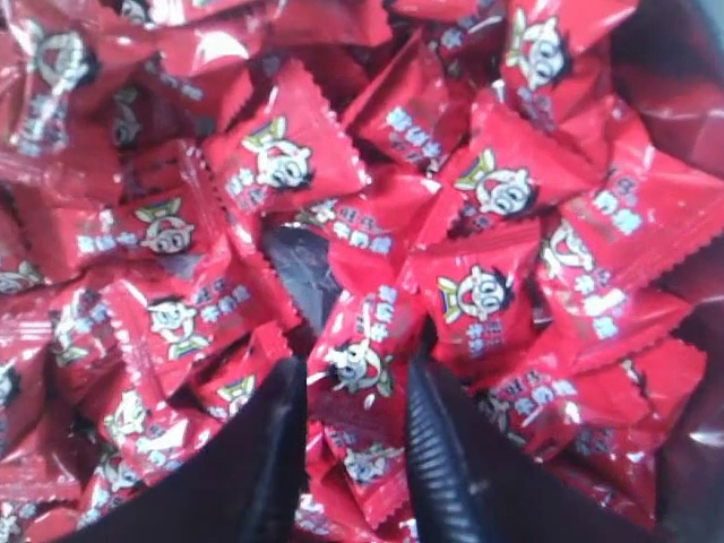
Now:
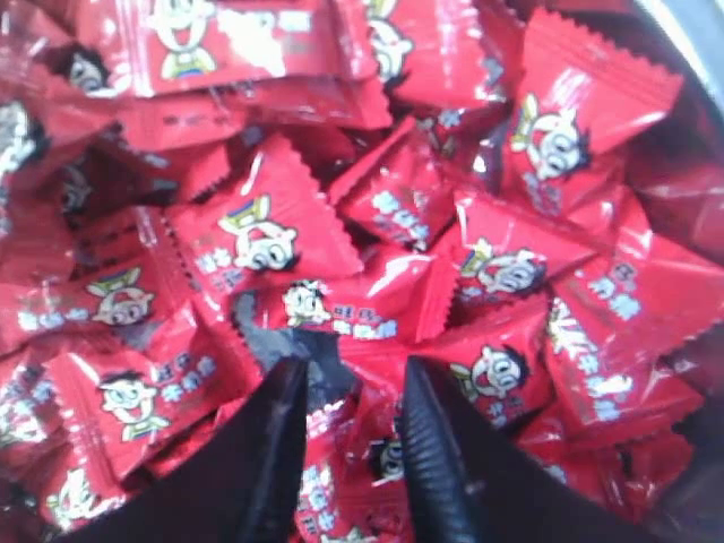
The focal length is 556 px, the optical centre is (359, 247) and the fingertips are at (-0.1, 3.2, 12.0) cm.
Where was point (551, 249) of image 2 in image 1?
[542, 168]
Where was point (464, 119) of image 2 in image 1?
[464, 39]
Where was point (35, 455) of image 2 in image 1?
[93, 373]
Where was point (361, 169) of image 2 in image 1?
[374, 87]
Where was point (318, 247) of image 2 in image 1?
[330, 165]
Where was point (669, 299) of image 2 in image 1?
[669, 212]
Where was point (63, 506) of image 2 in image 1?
[118, 423]
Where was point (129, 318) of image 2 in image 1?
[173, 246]
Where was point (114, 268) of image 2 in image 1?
[158, 196]
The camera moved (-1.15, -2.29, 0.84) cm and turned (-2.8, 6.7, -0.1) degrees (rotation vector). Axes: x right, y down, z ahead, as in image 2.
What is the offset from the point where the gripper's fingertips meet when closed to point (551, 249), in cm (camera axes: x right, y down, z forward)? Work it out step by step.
Match in image 1: (542, 168)
Lens distortion: small
Corrected for the turn = (542, 168) rotated by (2.8, -6.7, 0.1) degrees = (474, 143)
Shift in y = 143 - 249 = -106 px
Pixels from centre = 143 - 247 = -104 px
Depth = (focal length × move down - pixels from centre × move ahead) / shift = (556 × (-2.29) - (-104) × 0.84) / (-106) = (-1273.24 - (-87.36)) / (-106) = -1185.88 / (-106) = 11.2 cm
Right of the camera = (x - centre x) × depth / focal length = (551 - 359) × 11.2 / 556 = 3.9 cm
Down from the camera = (y - centre y) × depth / focal length = (249 - 247) × 11.2 / 556 = 0.0 cm
Offset = (right, down, depth) - fingertips = (3.9, 0.0, 11.2) - (-0.1, 3.2, 12.0) = (4.0, -3.2, -0.8) cm
Would closing now pinch that exact spot? no
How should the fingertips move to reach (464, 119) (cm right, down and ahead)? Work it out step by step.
Match in image 1: (464, 39)
Lens distortion: small
Corrected for the turn = (464, 39) rotated by (2.8, -6.7, 0.1) degrees = (400, 11)
Shift in y = 11 - 119 = -108 px
Pixels from centre = 11 - 247 = -236 px
Depth = (focal length × move down - pixels from centre × move ahead) / shift = (556 × (-2.29) - (-236) × 0.84) / (-108) = (-1273.24 - (-198.24)) / (-108) = -1075 / (-108) = 10.0 cm
Right of the camera = (x - centre x) × depth / focal length = (464 - 359) × 10.0 / 556 = 1.9 cm
Down from the camera = (y - centre y) × depth / focal length = (119 - 247) × 10.0 / 556 = -2.3 cm
Offset = (right, down, depth) - fingertips = (1.9, -2.3, 10.0) - (-0.1, 3.2, 12.0) = (2.0, -5.5, -2.0) cm
Would closing now pinch that exact spot? no
